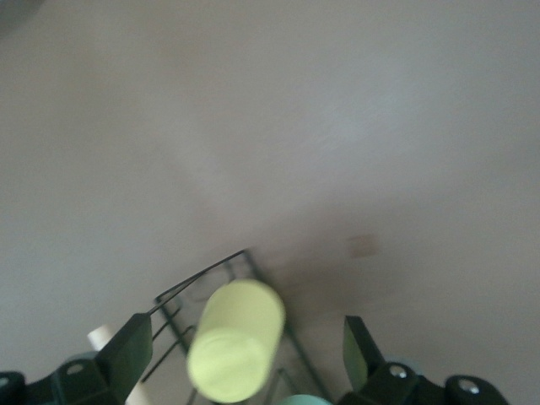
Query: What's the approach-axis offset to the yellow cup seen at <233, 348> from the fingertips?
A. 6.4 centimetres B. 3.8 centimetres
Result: A
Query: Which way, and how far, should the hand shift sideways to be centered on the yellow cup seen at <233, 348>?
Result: Left by 1.6 centimetres.
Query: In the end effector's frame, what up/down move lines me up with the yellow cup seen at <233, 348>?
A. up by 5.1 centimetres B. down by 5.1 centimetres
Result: B
